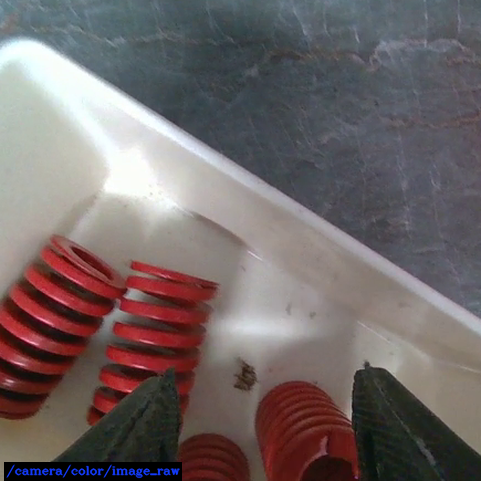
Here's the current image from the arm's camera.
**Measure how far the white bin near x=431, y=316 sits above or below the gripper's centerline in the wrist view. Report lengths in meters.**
Up 0.014 m

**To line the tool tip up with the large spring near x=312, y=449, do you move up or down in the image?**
Down

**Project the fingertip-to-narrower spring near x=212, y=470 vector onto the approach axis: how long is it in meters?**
0.021 m

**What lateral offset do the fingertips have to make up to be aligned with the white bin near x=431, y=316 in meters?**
Right 0.042 m

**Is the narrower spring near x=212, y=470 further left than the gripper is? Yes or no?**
Yes

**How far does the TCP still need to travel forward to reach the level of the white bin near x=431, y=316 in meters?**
0.015 m

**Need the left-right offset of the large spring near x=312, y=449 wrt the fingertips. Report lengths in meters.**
Right 0.016 m

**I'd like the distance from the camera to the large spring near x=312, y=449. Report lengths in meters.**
0.108 m

